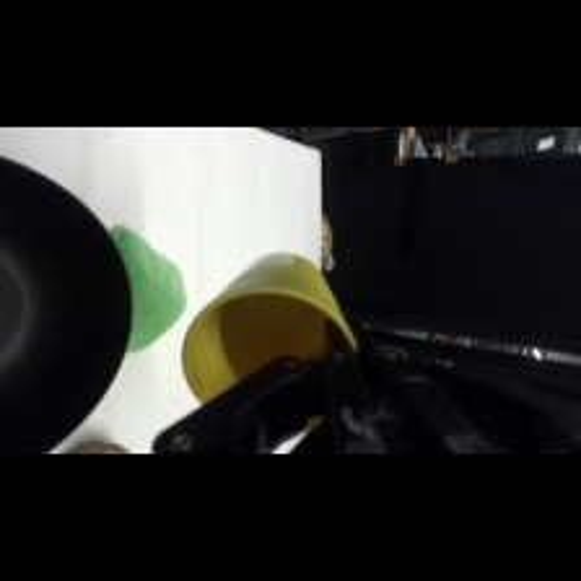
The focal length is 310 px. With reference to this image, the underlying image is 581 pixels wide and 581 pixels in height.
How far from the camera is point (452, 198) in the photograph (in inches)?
40.44

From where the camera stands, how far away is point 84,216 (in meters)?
0.19

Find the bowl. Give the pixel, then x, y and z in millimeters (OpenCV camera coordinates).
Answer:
(53, 312), at (-171, 13, 224)

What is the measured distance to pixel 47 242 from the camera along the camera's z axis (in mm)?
207

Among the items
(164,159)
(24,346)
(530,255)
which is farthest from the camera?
(530,255)

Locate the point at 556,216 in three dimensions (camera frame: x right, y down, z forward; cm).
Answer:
(75.8, -22.4, 89.8)

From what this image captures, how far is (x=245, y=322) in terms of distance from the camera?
19.4cm

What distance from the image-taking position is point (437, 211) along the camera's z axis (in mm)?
1052

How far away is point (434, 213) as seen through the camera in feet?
3.47

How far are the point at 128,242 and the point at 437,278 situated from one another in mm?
1019

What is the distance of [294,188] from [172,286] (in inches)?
13.75

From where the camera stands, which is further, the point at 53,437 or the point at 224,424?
the point at 53,437

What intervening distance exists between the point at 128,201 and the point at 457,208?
1026 millimetres

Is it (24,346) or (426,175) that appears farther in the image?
(426,175)

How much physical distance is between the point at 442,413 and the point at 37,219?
0.781 ft

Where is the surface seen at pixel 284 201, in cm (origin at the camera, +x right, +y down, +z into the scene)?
(-1.3, -15.9, 53.3)

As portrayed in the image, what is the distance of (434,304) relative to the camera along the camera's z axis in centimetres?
107.0

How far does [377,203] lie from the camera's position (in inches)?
45.39
